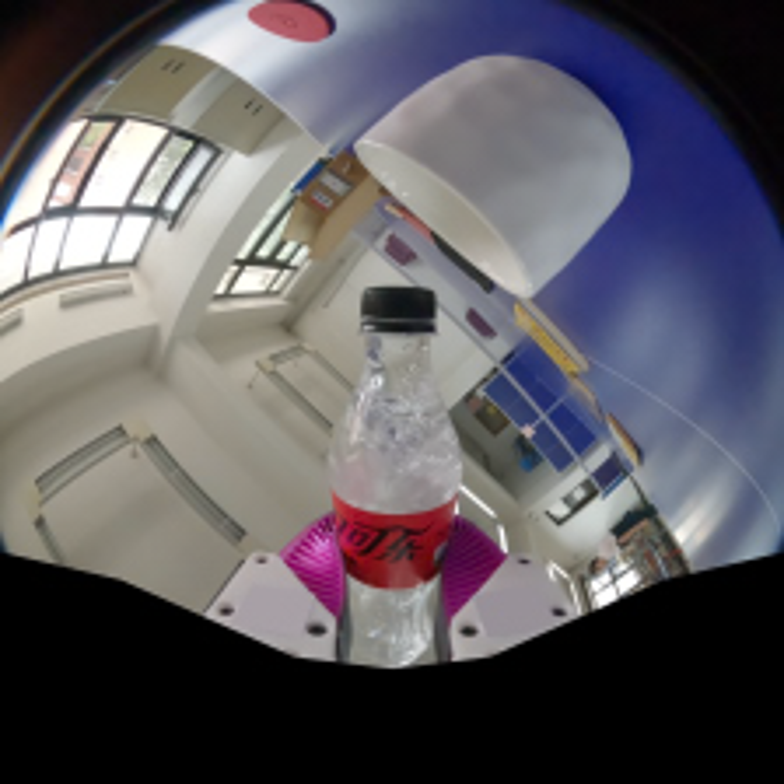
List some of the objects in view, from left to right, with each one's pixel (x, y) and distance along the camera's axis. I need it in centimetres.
- cardboard box: [341, 194], 52.7 cm
- yellow object: [523, 316], 59.6 cm

